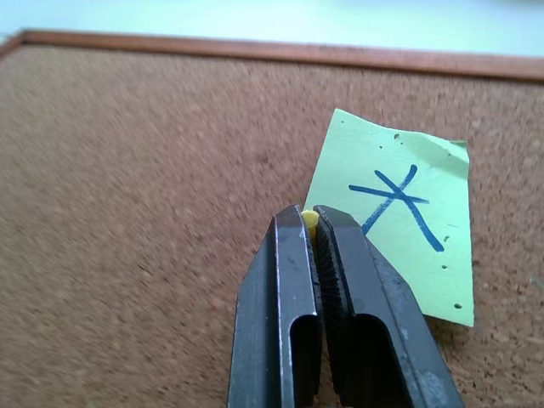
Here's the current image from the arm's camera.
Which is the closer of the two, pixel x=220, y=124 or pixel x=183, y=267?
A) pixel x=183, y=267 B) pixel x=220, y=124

A

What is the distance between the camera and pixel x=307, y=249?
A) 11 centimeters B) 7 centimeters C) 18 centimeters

B

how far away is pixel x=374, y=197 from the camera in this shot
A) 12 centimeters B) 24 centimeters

A

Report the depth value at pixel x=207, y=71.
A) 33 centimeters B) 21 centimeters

B

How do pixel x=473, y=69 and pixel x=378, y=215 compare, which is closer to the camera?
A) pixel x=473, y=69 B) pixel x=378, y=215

B

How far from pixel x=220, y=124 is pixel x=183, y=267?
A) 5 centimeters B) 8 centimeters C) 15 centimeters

B

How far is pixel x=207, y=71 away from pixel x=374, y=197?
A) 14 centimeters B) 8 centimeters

A

